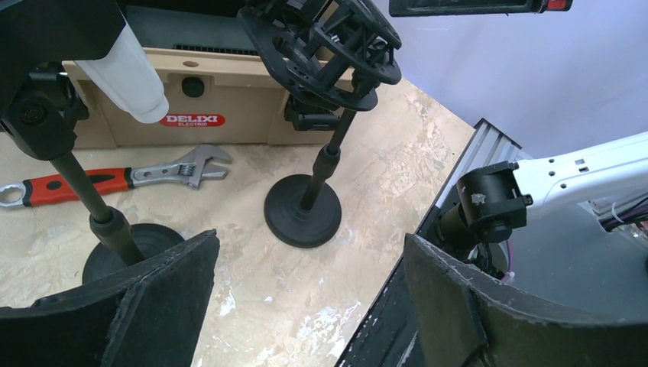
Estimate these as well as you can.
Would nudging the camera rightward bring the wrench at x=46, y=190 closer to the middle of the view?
no
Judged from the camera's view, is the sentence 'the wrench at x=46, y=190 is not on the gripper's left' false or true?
false
